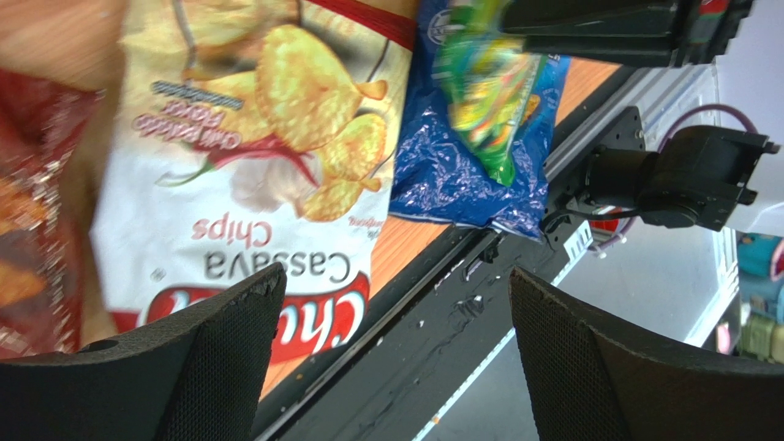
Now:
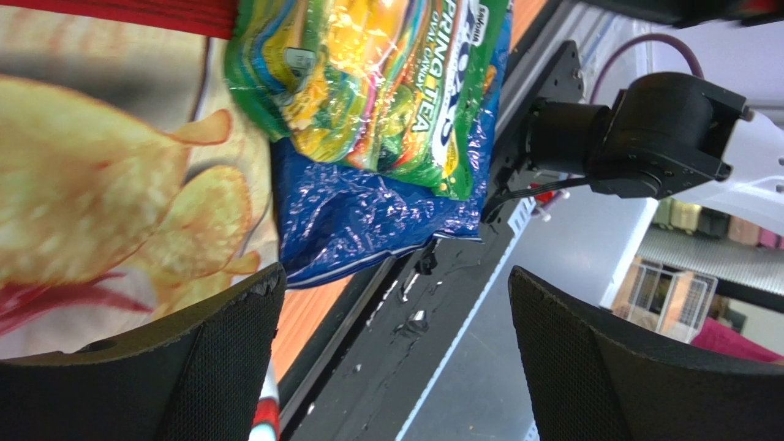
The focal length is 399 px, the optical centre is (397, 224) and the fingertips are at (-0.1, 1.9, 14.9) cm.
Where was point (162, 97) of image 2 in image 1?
[359, 63]
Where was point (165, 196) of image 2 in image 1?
[344, 120]
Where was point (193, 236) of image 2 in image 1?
[349, 152]
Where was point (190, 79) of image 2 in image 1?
[374, 58]
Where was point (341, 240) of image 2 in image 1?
[419, 192]
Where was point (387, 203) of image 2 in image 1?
[458, 175]
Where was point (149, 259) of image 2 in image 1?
[325, 155]
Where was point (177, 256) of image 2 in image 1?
[338, 161]
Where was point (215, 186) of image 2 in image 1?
[369, 125]
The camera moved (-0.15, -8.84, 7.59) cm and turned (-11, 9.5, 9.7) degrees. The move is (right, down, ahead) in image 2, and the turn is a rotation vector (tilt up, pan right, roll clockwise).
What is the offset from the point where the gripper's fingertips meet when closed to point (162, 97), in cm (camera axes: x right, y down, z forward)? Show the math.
Same point in image 1: (359, 63)
Lens distortion: small
Corrected for the turn = (359, 63) rotated by (11, -9.5, -9.7) degrees = (245, -27)
Parallax in y = -27 - 97 = -124 px
Pixels from centre = -27 - 224 = -251 px
Depth = (focal length · move down - pixels from centre · move ahead) / parallax = (399 · (-8.84) - (-251) · 7.59) / (-124) = (-3527.16 - (-1905.09)) / (-124) = -1622.07 / (-124) = 13.1 cm
Right of the camera = (x - centre x) · depth / focal length = (162 - 397) · 13.1 / 399 = -7.7 cm
Down from the camera = (y - centre y) · depth / focal length = (97 - 224) · 13.1 / 399 = -4.2 cm
From the fingertips = (right, down, depth) - fingertips = (-7.7, -4.2, 13.1) - (-0.1, 1.9, 14.9) = (-7.6, -6.1, -1.8) cm
Between the fingers? no
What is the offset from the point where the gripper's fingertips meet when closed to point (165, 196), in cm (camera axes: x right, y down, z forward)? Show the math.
Same point in image 1: (344, 120)
Lens distortion: small
Corrected for the turn = (344, 120) rotated by (11, -9.5, -9.7) degrees = (242, 44)
Parallax in y = 44 - 196 = -152 px
Pixels from centre = 44 - 224 = -180 px
Depth = (focal length · move down - pixels from centre · move ahead) / parallax = (399 · (-8.84) - (-180) · 7.59) / (-152) = (-3527.16 - (-1366.2)) / (-152) = -2160.96 / (-152) = 14.2 cm
Right of the camera = (x - centre x) · depth / focal length = (165 - 397) · 14.2 / 399 = -8.3 cm
Down from the camera = (y - centre y) · depth / focal length = (196 - 224) · 14.2 / 399 = -1.0 cm
From the fingertips = (right, down, depth) - fingertips = (-8.3, -1.0, 14.2) - (-0.1, 1.9, 14.9) = (-8.2, -2.9, -0.7) cm
Between the fingers? no
